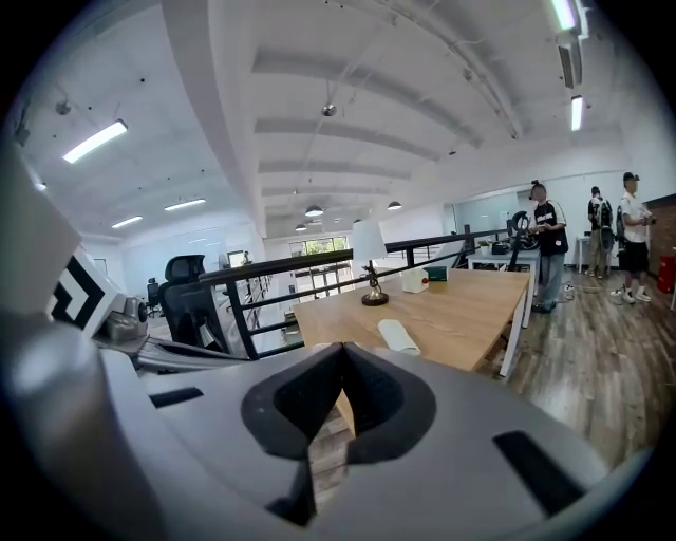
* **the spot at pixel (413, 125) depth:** 281.6 centimeters.
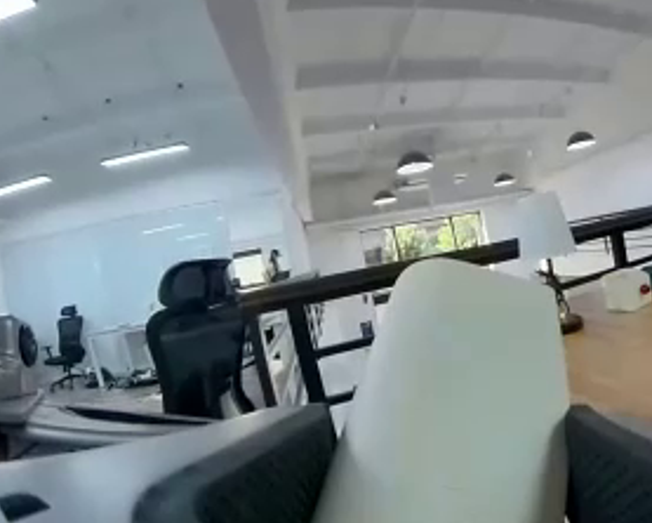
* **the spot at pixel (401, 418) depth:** 8.6 centimeters.
